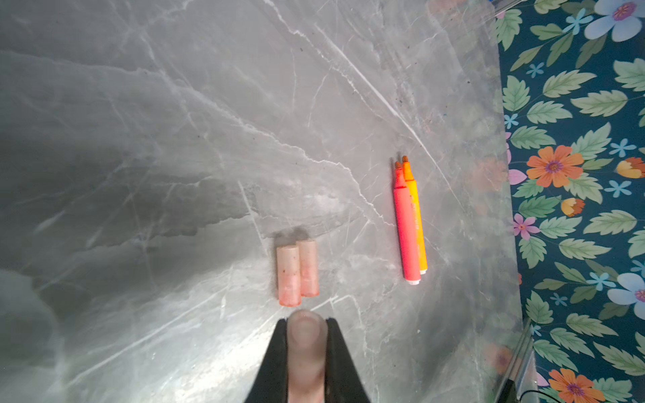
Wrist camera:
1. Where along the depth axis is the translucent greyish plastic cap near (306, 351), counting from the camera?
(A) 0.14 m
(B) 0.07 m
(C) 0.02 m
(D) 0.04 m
B
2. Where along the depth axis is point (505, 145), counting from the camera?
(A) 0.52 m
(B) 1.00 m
A
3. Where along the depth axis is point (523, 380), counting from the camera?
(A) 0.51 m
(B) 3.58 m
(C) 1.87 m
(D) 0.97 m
A
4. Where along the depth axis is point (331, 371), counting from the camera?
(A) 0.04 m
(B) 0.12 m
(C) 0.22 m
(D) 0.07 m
D
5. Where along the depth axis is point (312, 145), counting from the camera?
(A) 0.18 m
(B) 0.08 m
A
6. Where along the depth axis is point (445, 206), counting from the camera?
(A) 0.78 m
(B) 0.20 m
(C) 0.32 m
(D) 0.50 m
C
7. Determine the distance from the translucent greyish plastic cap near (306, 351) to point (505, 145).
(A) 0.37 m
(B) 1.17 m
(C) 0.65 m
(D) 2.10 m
C
